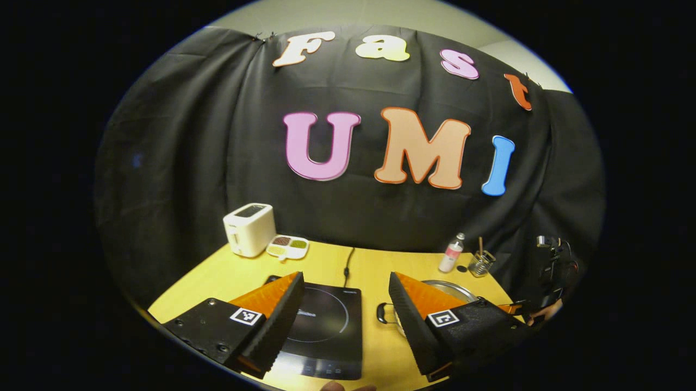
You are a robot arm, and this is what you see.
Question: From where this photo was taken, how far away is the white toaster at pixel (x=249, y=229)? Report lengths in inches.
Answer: 19.6

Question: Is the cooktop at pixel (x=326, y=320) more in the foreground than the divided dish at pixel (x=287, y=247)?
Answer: Yes.

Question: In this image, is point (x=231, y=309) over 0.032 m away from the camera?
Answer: Yes.

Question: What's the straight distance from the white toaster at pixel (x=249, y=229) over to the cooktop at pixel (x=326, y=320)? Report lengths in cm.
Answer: 39.5

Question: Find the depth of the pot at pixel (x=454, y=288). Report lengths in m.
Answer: 0.374

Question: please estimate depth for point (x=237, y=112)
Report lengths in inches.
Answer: 23.7

